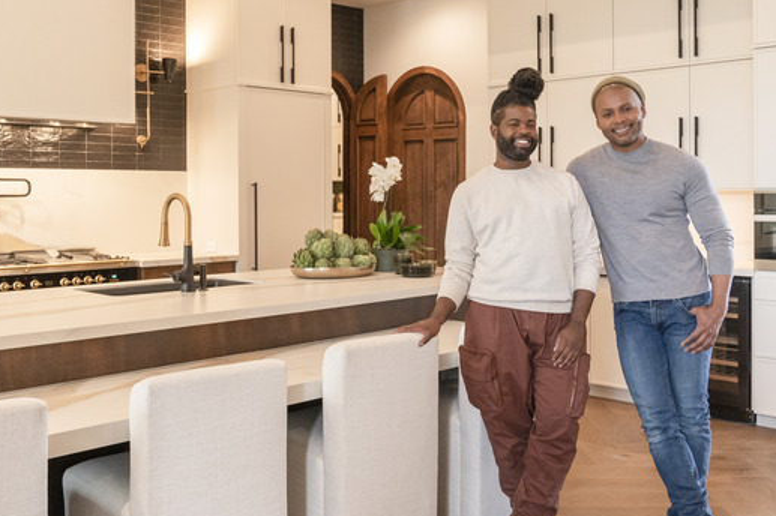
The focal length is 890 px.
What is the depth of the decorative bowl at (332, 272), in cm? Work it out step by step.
Edges: (291, 273), (374, 272)
Actual size ≈ 35.5 cm
Apparent size = √((374 - 291)² + (273 - 272)²) = 83 px
Distance = focal length × actual size / apparent size = 890 × 35.5 / 83 = 380.7 cm
